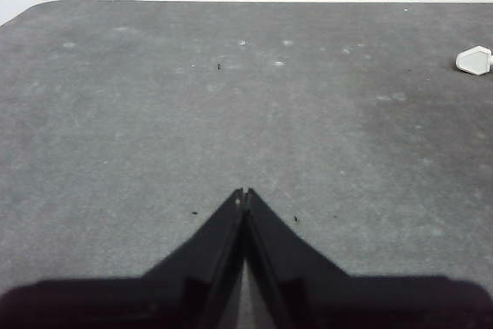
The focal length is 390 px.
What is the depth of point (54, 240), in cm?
25.6
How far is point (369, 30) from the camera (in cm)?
58.6
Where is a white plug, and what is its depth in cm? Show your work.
Position in the image: (477, 60)
Opposite edges: (482, 46), (487, 72)
Apparent size = √((487 − 482)² + (72 − 46)²) = 26 px
Real size ≈ 3.1 cm
Depth = focal length × real size ÷ apparent size = 390 × 3.1 ÷ 26 = 46.5 cm
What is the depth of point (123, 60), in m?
0.49
